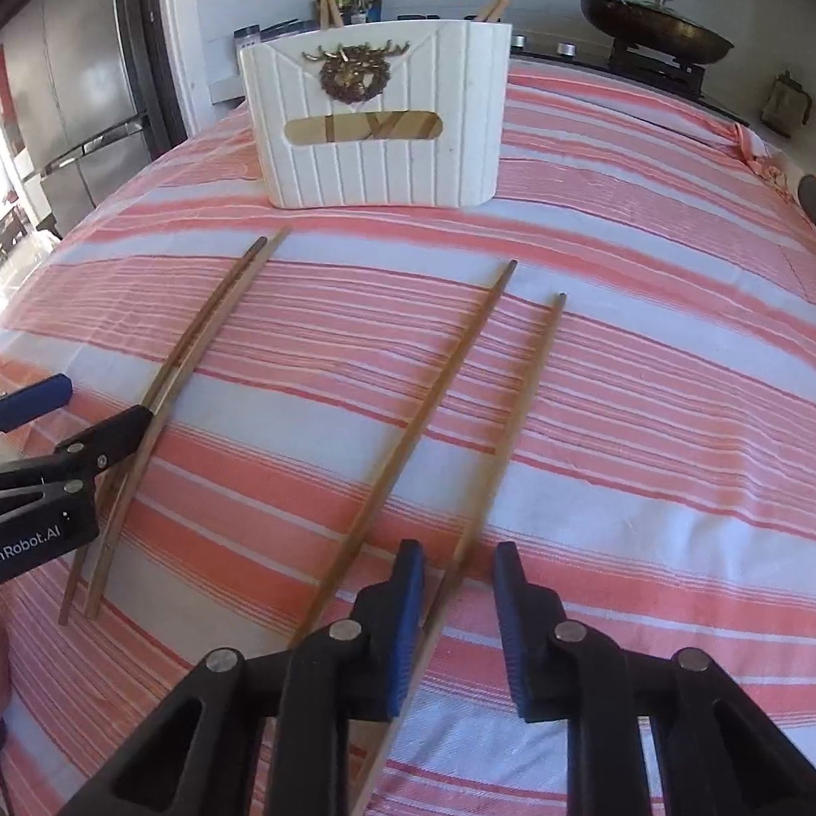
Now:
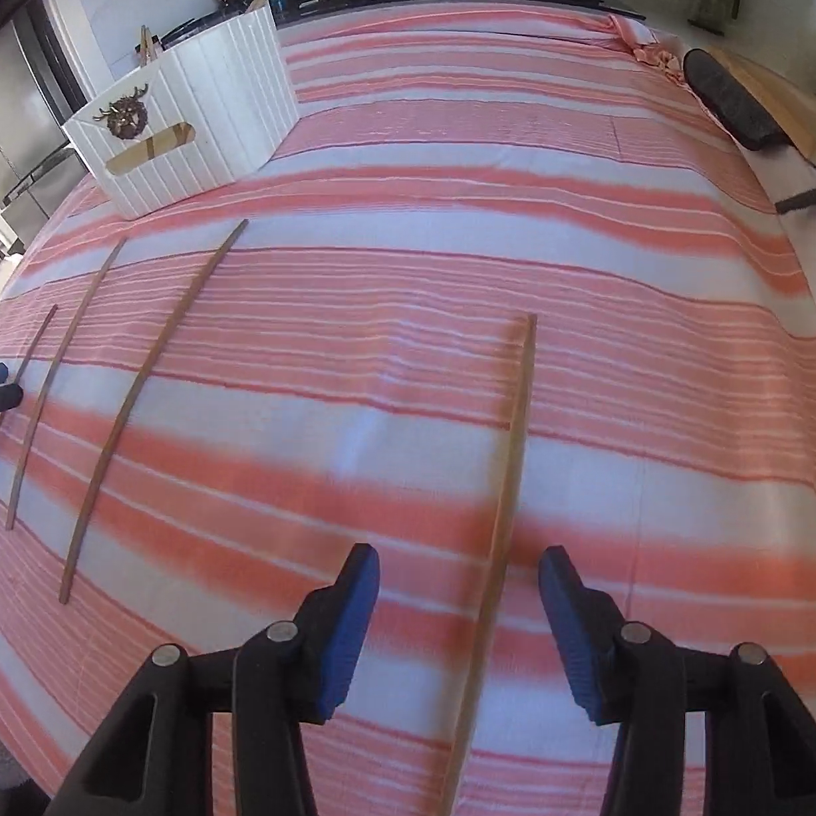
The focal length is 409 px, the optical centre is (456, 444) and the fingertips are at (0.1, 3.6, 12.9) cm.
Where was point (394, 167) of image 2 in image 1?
[657, 260]
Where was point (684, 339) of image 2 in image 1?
out of view
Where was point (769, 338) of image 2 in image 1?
out of view
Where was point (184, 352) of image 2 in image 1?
[505, 422]
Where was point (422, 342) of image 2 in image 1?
[760, 462]
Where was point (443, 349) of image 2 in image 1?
[773, 470]
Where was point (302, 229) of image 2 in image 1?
[604, 303]
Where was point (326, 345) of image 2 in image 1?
[687, 451]
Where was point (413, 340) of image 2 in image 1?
[755, 459]
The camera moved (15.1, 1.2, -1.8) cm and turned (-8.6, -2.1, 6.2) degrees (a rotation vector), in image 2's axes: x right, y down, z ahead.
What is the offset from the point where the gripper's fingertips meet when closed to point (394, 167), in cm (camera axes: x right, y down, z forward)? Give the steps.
Match in image 1: (657, 260)
Lens distortion: too large to triangulate
Depth ≈ 20.0 cm
Right of the camera ≈ -3.7 cm
Down from the camera ≈ -16.5 cm
Offset = (right, down, depth) - fingertips = (-3.7, -16.5, 20.0) - (0.1, 3.6, 12.9) = (-3.8, -20.1, 7.1) cm
Would closing now pinch that exact spot? no
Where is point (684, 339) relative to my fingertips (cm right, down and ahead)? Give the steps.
Match in image 1: out of view, so can't triangulate
Depth ≈ 14.7 cm
Right of the camera ≈ 9.5 cm
Down from the camera ≈ -4.4 cm
Offset = (right, down, depth) - fingertips = (9.5, -4.4, 14.7) - (0.1, 3.6, 12.9) = (9.4, -8.0, 1.8) cm
Would closing now pinch that exact spot? no
